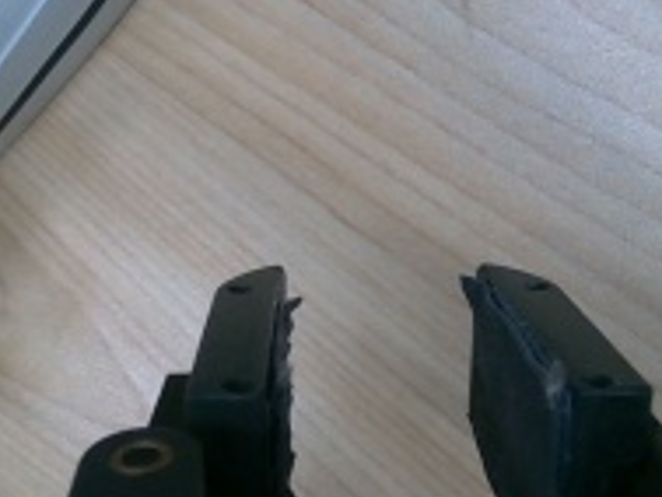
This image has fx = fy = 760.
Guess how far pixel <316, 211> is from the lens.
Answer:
I'd estimate 14.7cm.
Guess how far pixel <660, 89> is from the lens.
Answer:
I'd estimate 14.3cm.
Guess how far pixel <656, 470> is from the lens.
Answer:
I'd estimate 6.9cm.
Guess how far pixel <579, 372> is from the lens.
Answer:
I'd estimate 7.3cm.
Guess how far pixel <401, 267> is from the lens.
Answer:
I'd estimate 14.6cm.
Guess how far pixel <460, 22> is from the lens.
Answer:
I'd estimate 14.6cm.
